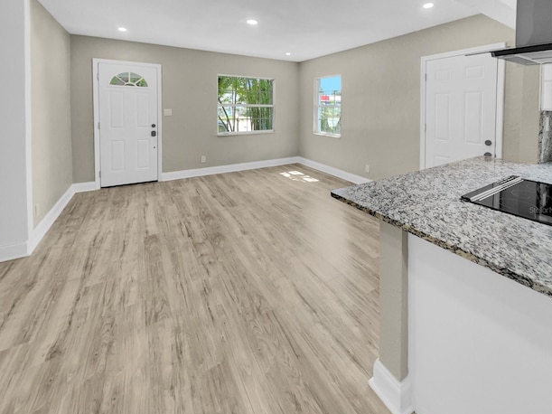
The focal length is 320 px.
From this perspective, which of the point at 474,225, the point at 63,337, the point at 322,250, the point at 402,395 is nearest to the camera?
the point at 474,225

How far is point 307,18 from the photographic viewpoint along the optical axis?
4086 millimetres

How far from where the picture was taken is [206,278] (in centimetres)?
256

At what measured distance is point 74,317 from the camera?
2045 mm

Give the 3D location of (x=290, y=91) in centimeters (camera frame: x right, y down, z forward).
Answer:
(33, -266, 735)

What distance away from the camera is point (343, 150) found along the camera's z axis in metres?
6.17

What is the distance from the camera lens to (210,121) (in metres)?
6.38

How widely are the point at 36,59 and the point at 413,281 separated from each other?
4.07 meters

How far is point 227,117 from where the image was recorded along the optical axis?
672cm

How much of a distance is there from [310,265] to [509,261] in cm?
205

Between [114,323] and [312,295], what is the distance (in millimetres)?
1334

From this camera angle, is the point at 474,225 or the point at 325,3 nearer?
the point at 474,225

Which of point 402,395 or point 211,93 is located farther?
point 211,93

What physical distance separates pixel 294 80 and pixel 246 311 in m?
6.39

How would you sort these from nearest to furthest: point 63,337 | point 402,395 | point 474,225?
1. point 474,225
2. point 402,395
3. point 63,337

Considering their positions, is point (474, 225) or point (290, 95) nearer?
point (474, 225)

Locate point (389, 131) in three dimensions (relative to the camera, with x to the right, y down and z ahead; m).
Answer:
(1.81, -1.20, 5.07)

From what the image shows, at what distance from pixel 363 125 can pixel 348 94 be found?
729 mm

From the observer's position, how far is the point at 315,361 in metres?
1.69

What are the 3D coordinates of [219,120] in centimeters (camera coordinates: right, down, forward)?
(-118, -179, 659)

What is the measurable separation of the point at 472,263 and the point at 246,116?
21.2 feet

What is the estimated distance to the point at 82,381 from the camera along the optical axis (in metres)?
1.54

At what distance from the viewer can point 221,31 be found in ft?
15.3
